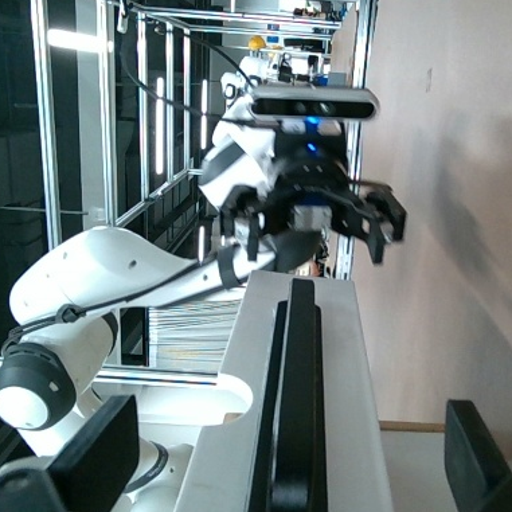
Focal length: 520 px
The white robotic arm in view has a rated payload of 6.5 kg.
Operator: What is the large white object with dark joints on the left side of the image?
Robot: It is a robotic arm.
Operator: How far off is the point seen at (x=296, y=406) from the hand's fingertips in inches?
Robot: 1.9
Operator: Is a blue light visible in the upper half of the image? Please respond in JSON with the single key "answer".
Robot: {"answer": "yes"}
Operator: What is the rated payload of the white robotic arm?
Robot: The rated payload of the white robotic arm is 6.5 kg.
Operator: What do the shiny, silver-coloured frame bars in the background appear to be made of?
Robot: Metal, likely aluminium.
